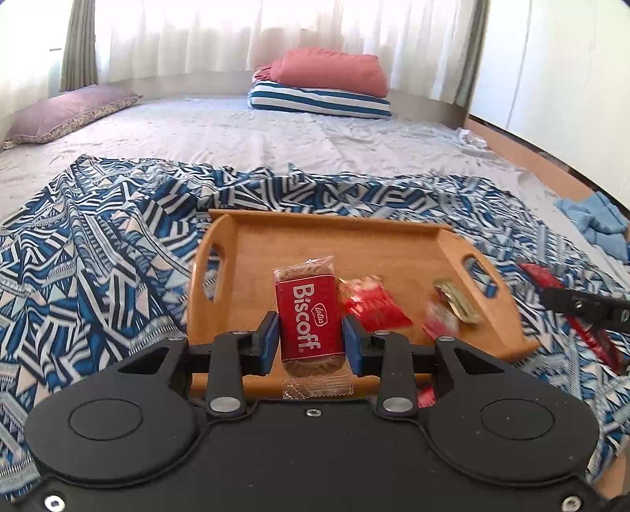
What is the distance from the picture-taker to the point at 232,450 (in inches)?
1.79

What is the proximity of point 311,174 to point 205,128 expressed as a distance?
466 millimetres

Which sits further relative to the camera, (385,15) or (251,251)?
(385,15)

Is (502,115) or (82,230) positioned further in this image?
(502,115)

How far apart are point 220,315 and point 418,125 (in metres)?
1.35

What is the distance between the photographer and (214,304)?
0.840 feet

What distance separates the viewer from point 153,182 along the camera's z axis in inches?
18.58

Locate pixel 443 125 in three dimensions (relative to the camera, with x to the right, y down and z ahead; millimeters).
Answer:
(812, -762, 1598)

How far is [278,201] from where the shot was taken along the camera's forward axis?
472 mm

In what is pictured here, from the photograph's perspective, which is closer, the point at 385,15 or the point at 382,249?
the point at 382,249

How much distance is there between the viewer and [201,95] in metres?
1.35

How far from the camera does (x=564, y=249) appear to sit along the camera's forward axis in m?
0.50

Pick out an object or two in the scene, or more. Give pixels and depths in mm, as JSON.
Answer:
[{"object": "small blurred pink sweet", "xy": [438, 321], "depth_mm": 259}, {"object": "wooden tray", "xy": [409, 252], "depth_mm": 399}, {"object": "striped pillow", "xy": [318, 101], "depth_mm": 1133}, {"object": "flat olive-gold sachet", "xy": [456, 301], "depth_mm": 307}, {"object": "rumpled blue-and-white geometric cloth", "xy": [98, 252], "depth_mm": 306}, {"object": "puffy red pouch", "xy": [371, 305], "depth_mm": 256}]

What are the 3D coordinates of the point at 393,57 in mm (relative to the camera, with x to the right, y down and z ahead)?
(452, -1082, 1372)

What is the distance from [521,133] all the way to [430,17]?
2.866 feet

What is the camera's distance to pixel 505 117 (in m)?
1.12

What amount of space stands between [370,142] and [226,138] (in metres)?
0.44

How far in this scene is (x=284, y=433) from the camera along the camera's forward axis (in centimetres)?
5.2
